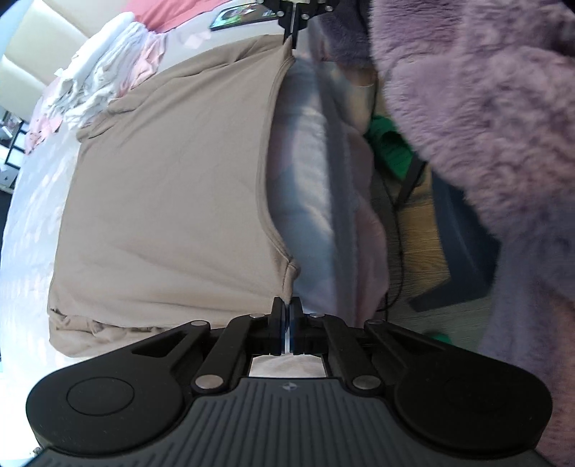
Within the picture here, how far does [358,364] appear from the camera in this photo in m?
0.066

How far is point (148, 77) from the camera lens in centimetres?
42.2

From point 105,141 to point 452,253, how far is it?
60.7 cm

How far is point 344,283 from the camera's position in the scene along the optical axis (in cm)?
24.0

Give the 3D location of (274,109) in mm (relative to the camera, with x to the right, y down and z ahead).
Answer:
(-17, -148, 279)

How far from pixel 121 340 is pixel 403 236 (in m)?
0.633

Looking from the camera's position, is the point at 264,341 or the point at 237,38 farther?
the point at 237,38

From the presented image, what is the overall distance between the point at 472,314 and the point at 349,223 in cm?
51.5

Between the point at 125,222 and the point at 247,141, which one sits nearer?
the point at 247,141

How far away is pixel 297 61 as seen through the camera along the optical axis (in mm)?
298

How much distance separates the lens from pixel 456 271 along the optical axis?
0.256 meters

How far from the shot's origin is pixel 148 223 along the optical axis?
304 mm

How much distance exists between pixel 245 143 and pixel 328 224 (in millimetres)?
129

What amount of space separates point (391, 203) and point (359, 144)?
0.303 meters

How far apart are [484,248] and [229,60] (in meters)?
0.393

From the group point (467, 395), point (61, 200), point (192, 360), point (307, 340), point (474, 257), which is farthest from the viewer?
point (61, 200)

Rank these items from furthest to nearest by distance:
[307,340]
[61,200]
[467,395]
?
[61,200] → [307,340] → [467,395]

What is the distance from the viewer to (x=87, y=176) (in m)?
0.421

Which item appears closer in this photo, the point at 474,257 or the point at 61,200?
the point at 474,257

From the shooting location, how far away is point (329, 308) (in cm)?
21.5

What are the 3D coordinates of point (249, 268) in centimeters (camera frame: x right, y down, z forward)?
(-3.6, 2.6, 23.8)

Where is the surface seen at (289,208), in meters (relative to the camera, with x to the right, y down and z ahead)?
(0.000, -0.029, 0.245)

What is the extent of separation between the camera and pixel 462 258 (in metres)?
0.227
